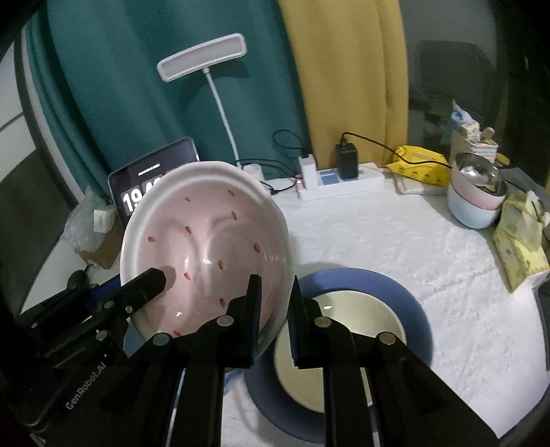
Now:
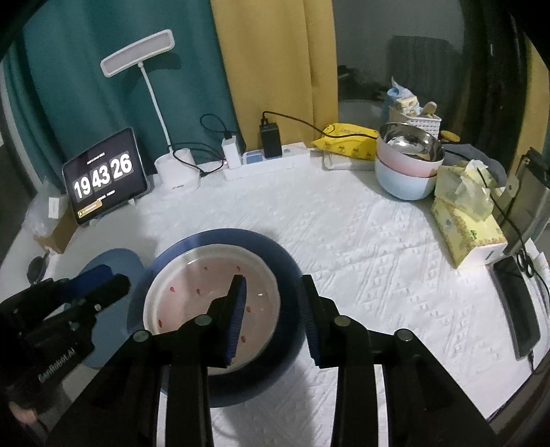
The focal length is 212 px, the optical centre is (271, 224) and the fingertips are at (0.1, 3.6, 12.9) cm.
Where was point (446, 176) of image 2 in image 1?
[510, 210]
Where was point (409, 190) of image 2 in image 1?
[477, 220]
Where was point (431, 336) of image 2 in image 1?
[492, 353]
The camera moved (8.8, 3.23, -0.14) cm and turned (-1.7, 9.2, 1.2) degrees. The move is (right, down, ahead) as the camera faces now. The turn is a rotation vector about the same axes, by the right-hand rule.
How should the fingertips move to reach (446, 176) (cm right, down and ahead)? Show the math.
Match in image 1: (510, 210)
Lens distortion: too large to triangulate
Depth by eye ≈ 20.7 cm
Right of the camera ≈ 23.6 cm
Down from the camera ≈ -6.6 cm
From the fingertips = (right, down, depth) − fingertips = (23.6, -6.6, 20.7) − (0.1, 3.6, 12.9) = (23.5, -10.2, 7.8) cm
If I closed now, would that point be between the fingertips? no
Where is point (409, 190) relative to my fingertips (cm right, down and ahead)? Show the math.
Match in image 1: (477, 220)
Lens distortion: too large to triangulate
Depth by eye ≈ 26.9 cm
Right of the camera ≈ 21.0 cm
Down from the camera ≈ -5.2 cm
From the fingertips = (right, down, depth) − fingertips = (21.0, -5.2, 26.9) − (0.1, 3.6, 12.9) = (20.9, -8.8, 14.0) cm
If I closed now, would that point be between the fingertips? no
